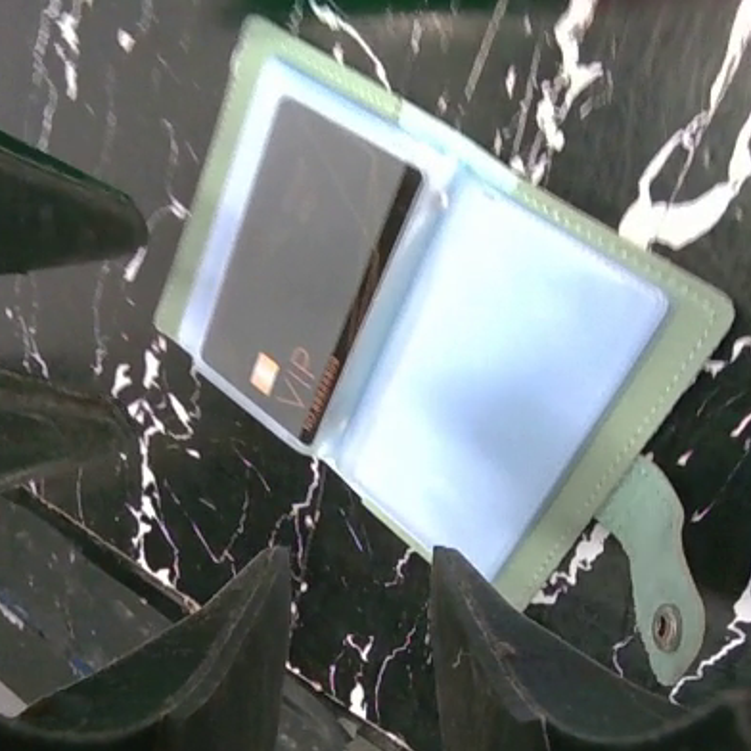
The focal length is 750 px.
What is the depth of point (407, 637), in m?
0.243
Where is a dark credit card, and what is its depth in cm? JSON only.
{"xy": [330, 202], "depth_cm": 20.5}
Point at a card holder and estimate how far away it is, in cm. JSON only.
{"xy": [525, 349], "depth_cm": 18.7}
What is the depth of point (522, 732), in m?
0.065
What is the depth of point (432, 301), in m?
0.198
